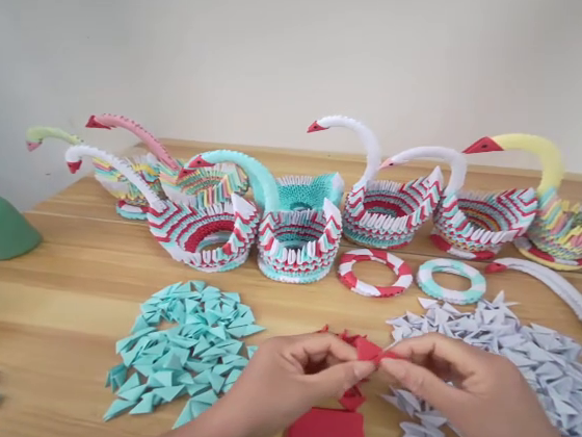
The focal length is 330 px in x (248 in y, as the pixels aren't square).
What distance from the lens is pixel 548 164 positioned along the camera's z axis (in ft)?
1.302

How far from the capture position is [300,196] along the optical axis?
527 millimetres

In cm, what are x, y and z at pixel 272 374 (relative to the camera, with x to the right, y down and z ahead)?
(-1.3, 14.5, 22.8)

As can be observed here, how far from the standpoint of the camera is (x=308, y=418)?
11.15 inches

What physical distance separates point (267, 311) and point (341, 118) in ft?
1.003

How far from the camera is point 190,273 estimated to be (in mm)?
445

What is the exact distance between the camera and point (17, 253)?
0.467 m

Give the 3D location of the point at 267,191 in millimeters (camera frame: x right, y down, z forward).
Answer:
(-26, -39, 362)

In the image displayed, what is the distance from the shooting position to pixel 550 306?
15.68 inches

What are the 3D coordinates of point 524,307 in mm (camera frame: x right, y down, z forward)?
(294, 148, 401)

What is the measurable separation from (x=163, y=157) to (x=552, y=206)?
1.757ft

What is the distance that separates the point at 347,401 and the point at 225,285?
0.212m

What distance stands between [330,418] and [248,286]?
19.7 cm

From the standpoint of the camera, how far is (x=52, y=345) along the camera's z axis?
1.146 ft

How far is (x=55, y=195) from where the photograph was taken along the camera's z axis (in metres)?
0.596

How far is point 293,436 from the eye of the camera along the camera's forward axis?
27.1cm

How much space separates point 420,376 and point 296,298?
0.647 ft
